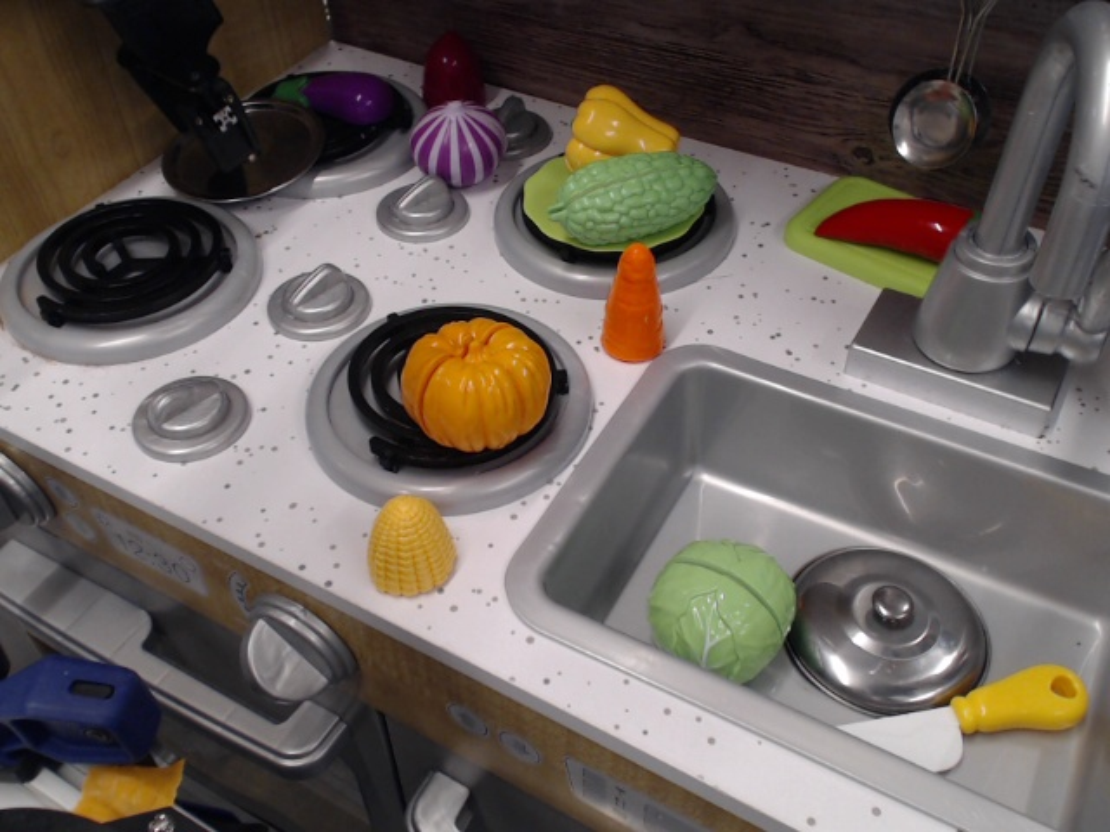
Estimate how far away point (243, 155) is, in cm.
58.0
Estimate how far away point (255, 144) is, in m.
0.58
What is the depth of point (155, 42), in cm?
52.9
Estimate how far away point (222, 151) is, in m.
0.56
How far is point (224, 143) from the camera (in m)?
0.57
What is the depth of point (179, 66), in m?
0.53
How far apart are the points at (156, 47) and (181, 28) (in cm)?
1.6
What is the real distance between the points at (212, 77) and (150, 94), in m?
0.09
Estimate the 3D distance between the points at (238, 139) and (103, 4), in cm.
9.5
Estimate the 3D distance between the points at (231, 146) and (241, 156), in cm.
1.0
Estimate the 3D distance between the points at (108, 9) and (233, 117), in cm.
7.4
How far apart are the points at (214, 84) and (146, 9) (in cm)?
4.7
